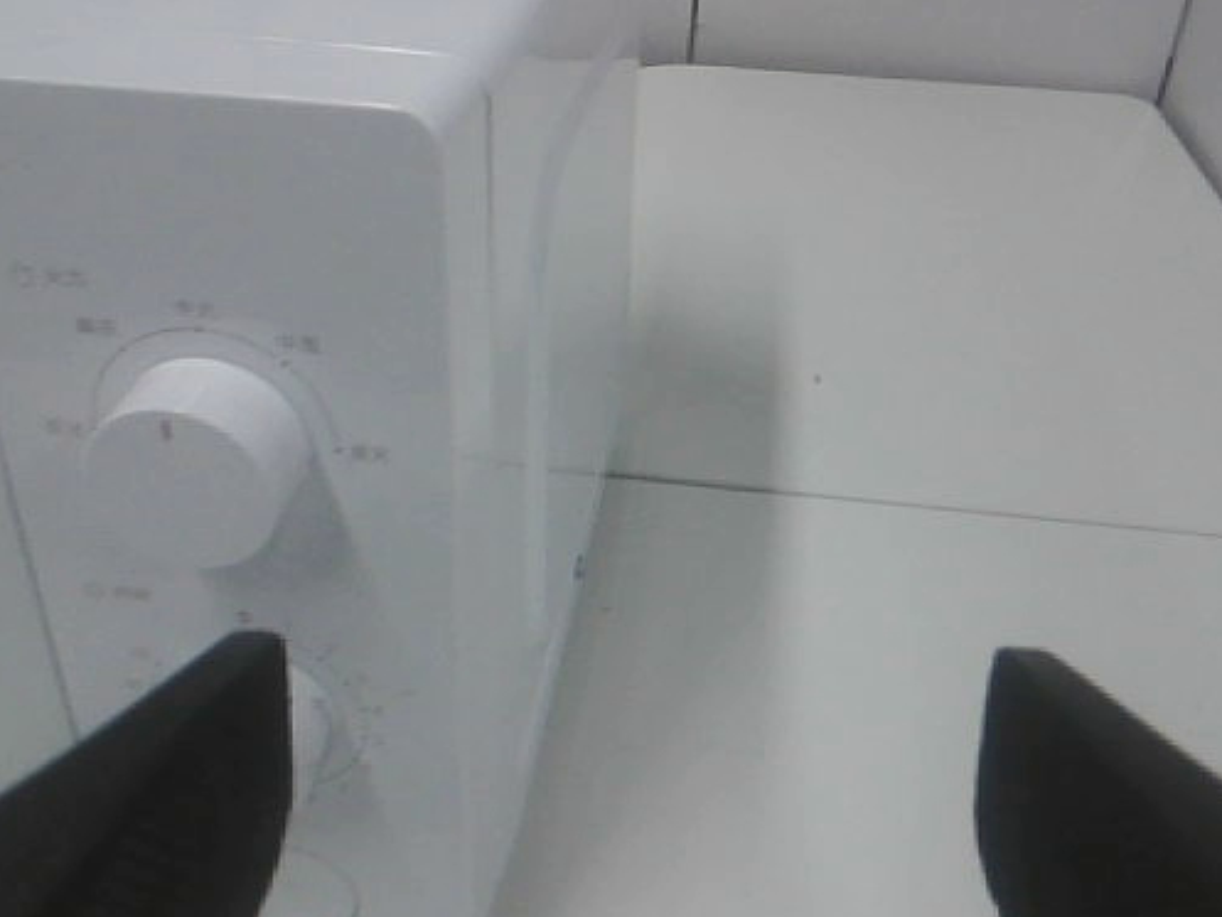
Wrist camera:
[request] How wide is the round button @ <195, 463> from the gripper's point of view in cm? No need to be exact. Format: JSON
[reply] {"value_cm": 3}
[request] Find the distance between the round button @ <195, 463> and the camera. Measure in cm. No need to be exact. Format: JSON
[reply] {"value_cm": 23}
